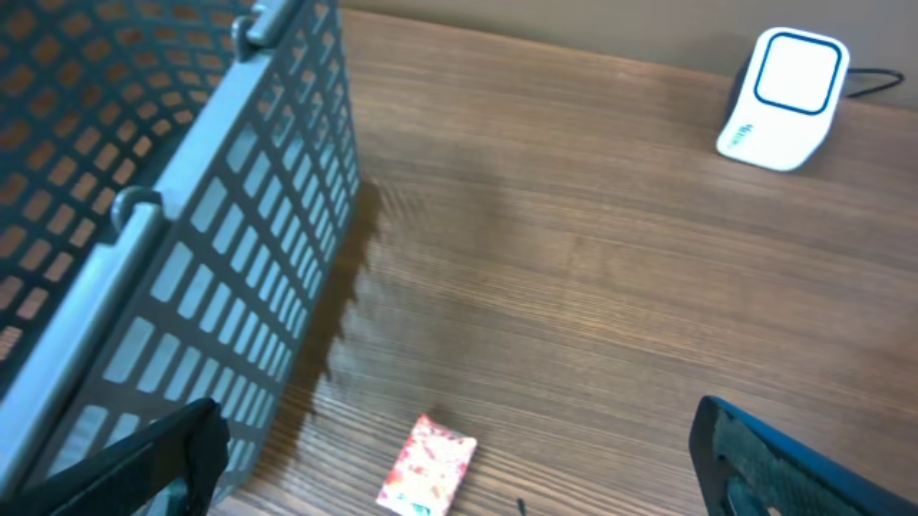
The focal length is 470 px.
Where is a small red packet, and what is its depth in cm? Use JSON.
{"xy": [428, 466], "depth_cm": 35.1}
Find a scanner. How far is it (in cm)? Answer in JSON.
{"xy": [782, 98], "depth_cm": 47.5}
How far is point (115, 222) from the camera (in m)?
0.159
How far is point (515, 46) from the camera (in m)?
0.613
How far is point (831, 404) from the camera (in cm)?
39.9
